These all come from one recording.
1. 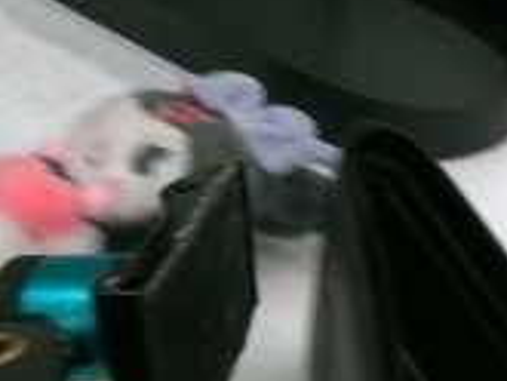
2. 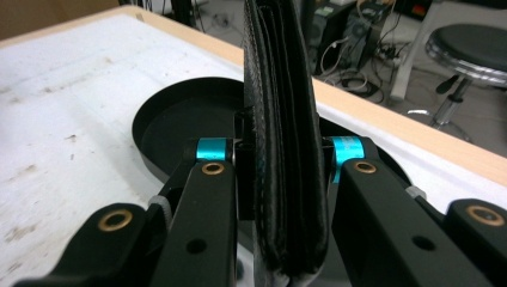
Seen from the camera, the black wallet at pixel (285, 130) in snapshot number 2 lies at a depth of 7.8 centimetres.
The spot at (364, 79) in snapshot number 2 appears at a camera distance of 153.3 centimetres.
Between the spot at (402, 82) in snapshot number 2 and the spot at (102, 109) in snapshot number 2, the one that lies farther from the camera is the spot at (402, 82) in snapshot number 2.
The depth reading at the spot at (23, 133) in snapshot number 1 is 28.9 centimetres.
